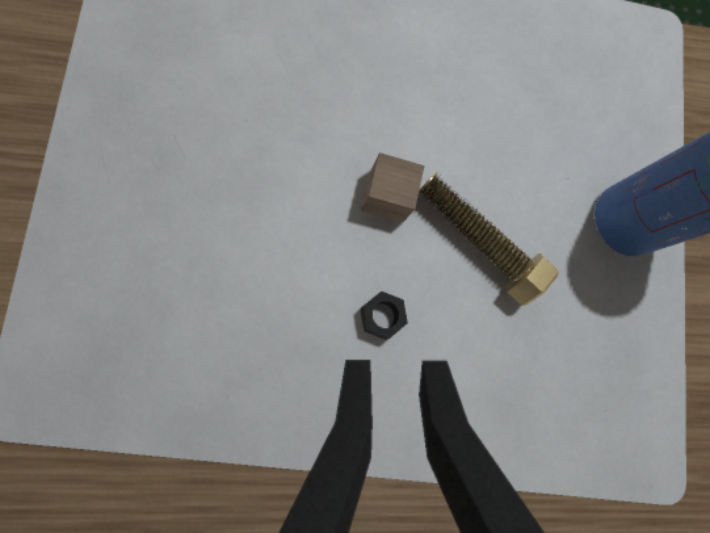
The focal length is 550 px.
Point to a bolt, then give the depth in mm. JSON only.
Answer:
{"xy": [494, 243], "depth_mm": 344}

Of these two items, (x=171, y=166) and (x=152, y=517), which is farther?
(x=171, y=166)

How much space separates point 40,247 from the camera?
12.72 inches

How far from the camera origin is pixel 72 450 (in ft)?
1.000

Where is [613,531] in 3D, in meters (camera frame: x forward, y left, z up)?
(0.344, -0.164, -0.168)

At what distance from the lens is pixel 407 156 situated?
372mm

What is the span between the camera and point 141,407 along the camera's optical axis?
31.4cm

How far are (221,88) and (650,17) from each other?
1.095ft

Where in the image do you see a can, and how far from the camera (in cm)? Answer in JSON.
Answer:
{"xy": [694, 188], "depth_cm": 29.3}

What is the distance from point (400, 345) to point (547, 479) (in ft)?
0.413

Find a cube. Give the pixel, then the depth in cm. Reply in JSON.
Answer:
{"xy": [393, 188], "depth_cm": 33.4}

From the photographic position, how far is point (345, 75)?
1.235 feet

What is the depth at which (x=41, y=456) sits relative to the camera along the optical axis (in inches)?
11.88

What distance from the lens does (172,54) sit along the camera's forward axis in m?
0.360

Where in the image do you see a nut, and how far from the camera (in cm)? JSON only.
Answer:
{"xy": [394, 306], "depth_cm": 33.9}

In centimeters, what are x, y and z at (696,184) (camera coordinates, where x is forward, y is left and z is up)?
(29.1, -18.2, 4.4)

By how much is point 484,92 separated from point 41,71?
0.963ft

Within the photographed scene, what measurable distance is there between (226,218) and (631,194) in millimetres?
254

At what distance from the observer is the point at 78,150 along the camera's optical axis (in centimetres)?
33.8
